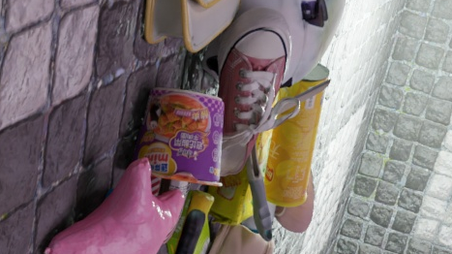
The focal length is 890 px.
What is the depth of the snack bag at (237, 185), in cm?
137.0
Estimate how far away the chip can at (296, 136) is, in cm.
131.7
